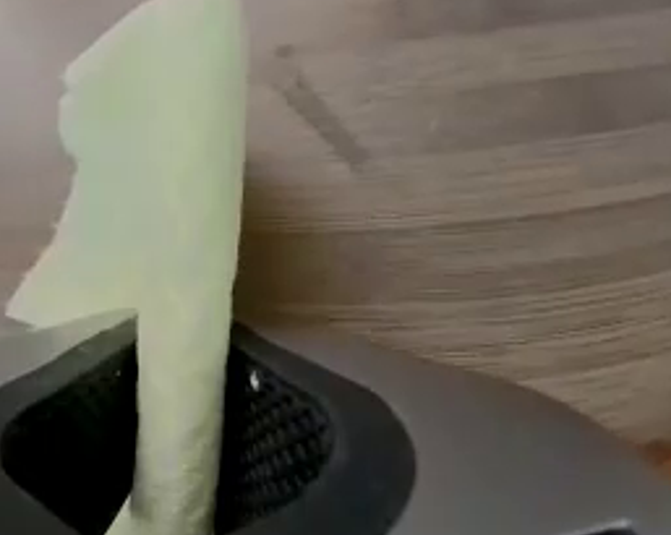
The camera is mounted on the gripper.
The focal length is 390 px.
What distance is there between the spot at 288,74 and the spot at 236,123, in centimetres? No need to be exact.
5
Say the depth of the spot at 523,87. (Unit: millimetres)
117
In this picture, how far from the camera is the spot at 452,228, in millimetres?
115
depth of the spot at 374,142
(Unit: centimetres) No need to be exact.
12
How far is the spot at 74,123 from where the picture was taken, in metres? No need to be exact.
0.10
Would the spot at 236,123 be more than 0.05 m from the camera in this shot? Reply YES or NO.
YES
